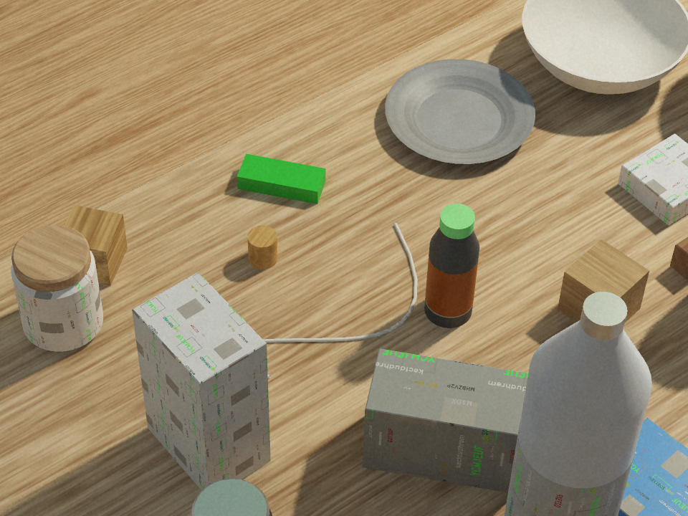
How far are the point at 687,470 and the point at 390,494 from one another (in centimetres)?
24.8

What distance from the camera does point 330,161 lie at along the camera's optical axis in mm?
1622

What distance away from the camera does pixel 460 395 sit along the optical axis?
4.365 ft

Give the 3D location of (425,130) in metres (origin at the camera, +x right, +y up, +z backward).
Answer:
(0.083, 0.130, -1.647)

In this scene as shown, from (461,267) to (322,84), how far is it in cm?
123.2

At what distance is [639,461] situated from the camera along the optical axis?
4.425ft

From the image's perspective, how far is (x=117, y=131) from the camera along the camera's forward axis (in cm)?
253.5

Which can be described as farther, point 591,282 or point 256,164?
point 256,164

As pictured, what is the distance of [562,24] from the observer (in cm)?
174.0

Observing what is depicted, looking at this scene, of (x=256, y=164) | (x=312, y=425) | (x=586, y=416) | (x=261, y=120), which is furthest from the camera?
(x=261, y=120)

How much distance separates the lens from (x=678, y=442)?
136.2 centimetres

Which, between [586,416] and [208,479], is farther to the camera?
[208,479]

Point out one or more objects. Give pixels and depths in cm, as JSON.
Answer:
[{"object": "bottle", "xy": [580, 417], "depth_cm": 113.3}]

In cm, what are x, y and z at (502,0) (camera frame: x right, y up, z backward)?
(26.9, 43.7, -275.3)

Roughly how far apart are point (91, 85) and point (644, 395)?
1.624 metres

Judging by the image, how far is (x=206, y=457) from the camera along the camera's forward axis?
1314 millimetres

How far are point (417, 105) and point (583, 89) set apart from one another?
171 millimetres

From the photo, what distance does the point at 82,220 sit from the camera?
1.501 meters
